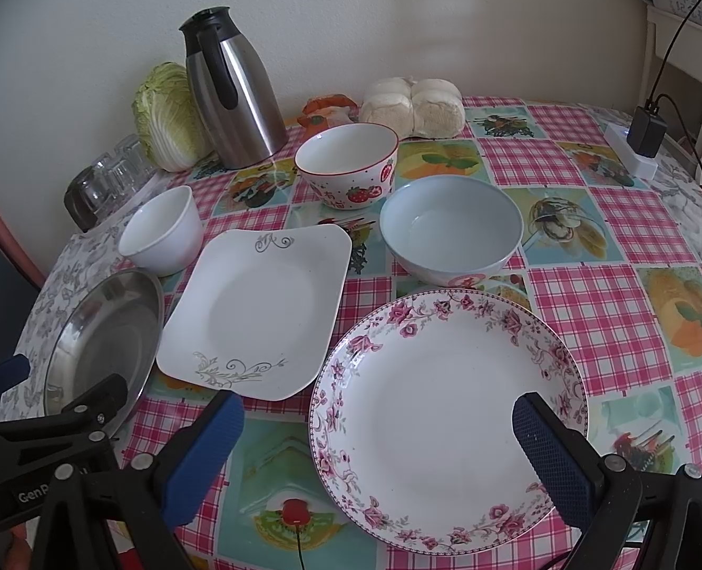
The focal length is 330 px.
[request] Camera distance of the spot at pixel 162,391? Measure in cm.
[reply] 26.0
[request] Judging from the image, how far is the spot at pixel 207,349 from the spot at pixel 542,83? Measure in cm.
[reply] 72.5
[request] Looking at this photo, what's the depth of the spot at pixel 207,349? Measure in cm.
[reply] 26.8
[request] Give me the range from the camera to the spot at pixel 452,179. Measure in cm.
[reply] 27.2
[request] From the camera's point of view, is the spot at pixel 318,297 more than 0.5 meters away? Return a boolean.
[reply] False
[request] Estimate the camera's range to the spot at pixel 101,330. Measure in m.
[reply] 0.332
